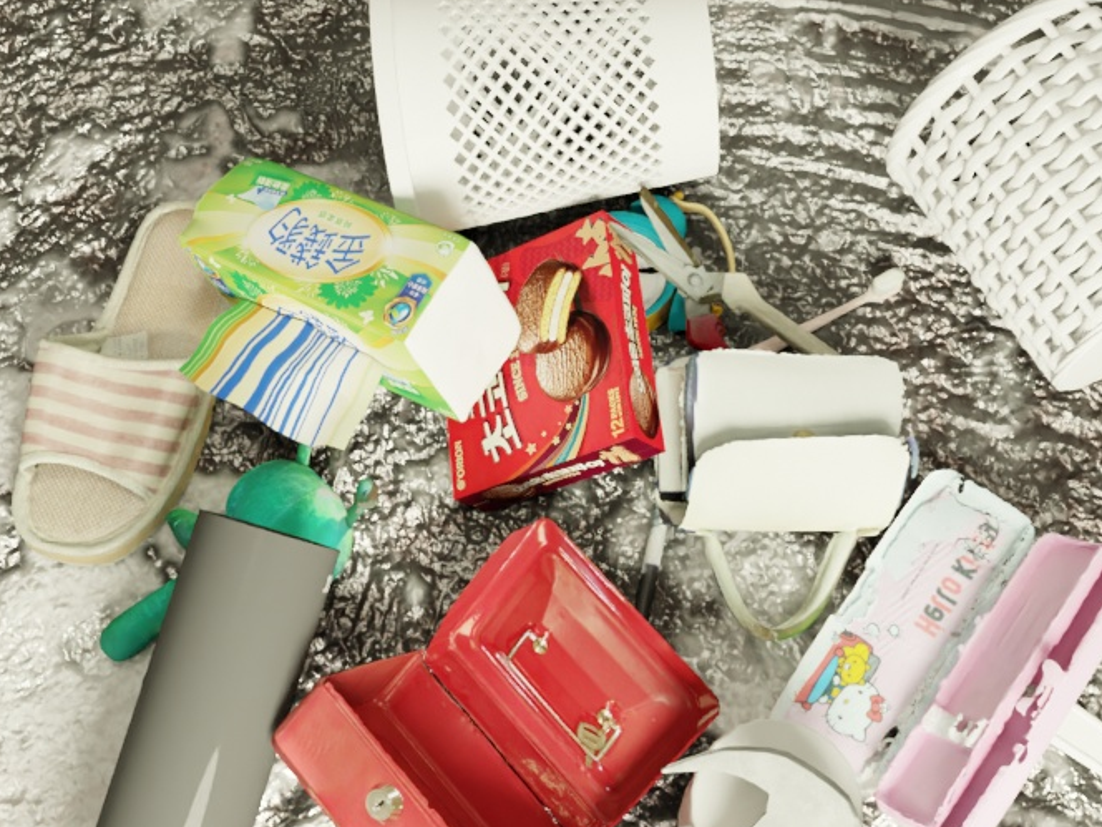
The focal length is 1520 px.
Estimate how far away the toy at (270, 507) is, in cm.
92.4
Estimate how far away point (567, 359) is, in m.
0.939
